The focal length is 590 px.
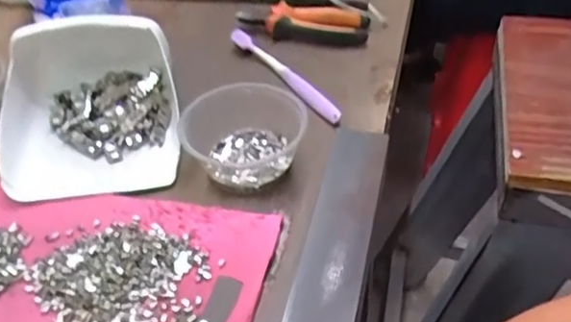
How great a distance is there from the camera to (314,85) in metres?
0.599

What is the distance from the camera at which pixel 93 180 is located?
51.6cm

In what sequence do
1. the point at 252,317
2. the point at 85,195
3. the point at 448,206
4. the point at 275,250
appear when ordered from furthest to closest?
the point at 448,206
the point at 85,195
the point at 275,250
the point at 252,317

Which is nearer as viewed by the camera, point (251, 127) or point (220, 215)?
point (220, 215)

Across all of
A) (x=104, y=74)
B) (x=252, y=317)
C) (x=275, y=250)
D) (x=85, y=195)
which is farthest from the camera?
(x=104, y=74)

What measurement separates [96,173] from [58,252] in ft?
0.308

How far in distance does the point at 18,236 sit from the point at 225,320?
0.185 m

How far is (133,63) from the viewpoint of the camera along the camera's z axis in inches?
23.63

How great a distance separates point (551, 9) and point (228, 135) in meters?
0.989

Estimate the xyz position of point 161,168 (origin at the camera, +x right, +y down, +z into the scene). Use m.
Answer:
(-0.109, 0.007, 0.524)

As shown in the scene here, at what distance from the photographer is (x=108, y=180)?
516 mm

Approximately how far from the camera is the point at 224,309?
410mm

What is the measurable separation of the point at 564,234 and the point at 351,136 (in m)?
0.244

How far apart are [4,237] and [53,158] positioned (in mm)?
98

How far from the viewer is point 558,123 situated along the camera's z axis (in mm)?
604

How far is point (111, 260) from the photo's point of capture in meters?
0.431

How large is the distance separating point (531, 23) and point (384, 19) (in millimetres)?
200

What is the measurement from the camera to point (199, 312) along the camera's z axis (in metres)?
0.409

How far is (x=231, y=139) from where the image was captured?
536 millimetres

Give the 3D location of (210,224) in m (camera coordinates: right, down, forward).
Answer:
(-0.060, 0.050, 0.469)

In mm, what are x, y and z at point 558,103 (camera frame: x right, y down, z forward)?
(296, -62, 637)

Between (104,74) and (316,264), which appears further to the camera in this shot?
(104,74)
